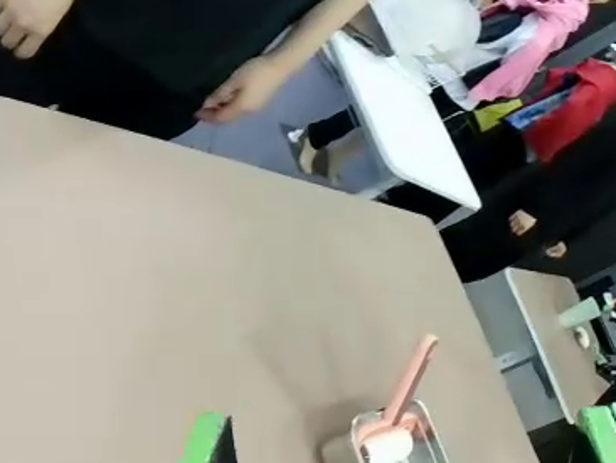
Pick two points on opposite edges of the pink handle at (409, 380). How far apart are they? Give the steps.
Real size ≈ 10.7 cm
Opposite edges: (389, 423), (431, 335)
Size in the image = √((431 - 389)² + (423 - 335)²) = 98 px
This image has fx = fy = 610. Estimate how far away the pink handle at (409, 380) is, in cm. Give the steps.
Depth = focal length × real size / size in the image = 610 × 10.7 / 98 = 66.6 cm
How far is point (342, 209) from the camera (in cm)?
93.9
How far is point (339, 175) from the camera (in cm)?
299.1
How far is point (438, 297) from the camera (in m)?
1.112
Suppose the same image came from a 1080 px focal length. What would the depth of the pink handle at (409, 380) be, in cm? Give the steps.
Depth = focal length × real size / size in the image = 1080 × 10.7 / 98 = 117.9 cm
